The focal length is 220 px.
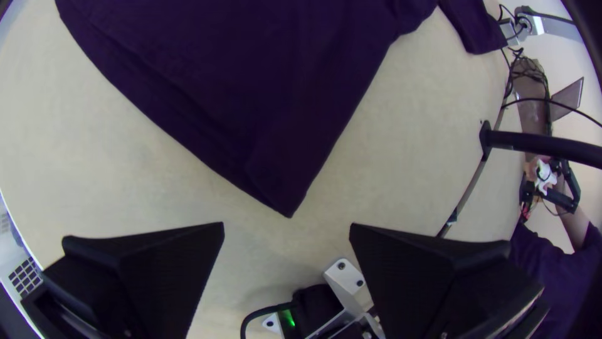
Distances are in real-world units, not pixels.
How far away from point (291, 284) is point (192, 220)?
111 millimetres

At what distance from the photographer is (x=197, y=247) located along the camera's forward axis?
0.080 metres

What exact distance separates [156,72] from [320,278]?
0.238m

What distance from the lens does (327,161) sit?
0.179m

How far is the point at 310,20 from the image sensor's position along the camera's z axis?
6.05 inches

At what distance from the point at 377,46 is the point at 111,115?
24.7 cm

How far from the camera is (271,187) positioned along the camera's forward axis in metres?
0.169

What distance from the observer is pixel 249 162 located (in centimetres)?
16.3

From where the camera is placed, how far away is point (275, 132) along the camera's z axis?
16.4 centimetres

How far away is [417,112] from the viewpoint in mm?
192

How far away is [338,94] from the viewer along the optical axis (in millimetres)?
169

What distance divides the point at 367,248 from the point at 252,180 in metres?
0.103

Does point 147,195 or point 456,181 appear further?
point 456,181

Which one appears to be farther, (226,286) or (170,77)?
(226,286)

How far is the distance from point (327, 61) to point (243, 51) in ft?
0.227

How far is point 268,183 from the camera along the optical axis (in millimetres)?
169

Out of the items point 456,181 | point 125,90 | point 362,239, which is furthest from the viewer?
point 456,181

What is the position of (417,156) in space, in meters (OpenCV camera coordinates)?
(0.140, -0.019, 0.200)

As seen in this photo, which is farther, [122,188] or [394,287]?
[122,188]

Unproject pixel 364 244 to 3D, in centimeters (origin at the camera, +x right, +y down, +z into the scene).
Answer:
(3.7, 3.4, 9.4)

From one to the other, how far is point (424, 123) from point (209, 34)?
0.226m

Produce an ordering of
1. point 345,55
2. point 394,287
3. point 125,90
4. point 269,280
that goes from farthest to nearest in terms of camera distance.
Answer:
point 269,280
point 345,55
point 125,90
point 394,287

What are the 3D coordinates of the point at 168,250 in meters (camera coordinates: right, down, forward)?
(-0.038, 0.025, 0.060)
